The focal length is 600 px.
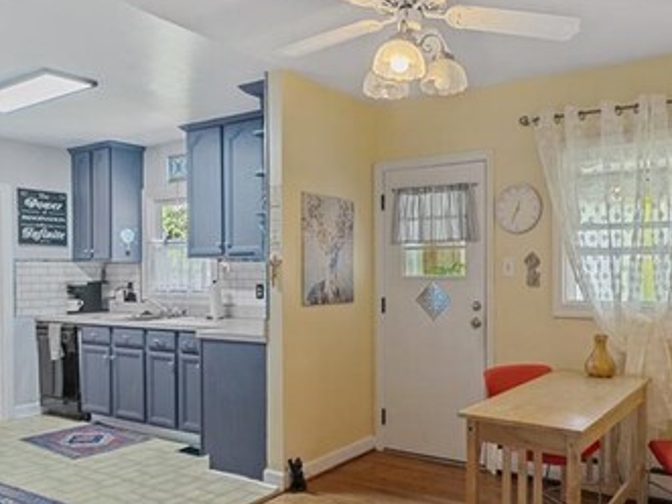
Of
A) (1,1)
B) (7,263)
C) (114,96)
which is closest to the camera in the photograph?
(1,1)

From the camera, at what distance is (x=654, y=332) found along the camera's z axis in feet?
9.43

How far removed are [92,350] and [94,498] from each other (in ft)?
6.40

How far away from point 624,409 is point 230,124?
3481 mm

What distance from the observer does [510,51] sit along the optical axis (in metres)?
3.16

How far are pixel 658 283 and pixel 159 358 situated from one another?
368 cm

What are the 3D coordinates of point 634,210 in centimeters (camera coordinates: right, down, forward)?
(160, -23, 298)

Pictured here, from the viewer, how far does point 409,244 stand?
4098 mm

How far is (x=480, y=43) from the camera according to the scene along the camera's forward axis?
310 centimetres

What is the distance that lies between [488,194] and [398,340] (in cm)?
119

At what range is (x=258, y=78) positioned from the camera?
390 cm

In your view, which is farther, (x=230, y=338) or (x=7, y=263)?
(x=7, y=263)

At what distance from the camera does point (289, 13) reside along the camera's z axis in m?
2.85

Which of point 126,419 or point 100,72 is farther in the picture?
point 126,419

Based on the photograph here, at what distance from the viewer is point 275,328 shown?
11.9ft

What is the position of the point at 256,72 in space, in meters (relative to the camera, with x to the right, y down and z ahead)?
(-0.44, -1.08, 3.79)

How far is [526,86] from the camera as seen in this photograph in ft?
11.7

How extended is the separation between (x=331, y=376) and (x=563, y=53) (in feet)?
7.92

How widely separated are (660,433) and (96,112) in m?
4.44

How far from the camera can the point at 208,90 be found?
4236 millimetres

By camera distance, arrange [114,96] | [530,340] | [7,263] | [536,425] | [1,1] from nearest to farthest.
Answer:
[536,425]
[1,1]
[530,340]
[114,96]
[7,263]

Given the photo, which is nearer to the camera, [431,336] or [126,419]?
[431,336]

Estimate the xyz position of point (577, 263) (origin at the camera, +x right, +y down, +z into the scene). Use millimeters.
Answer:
(1363, 61, 3174)
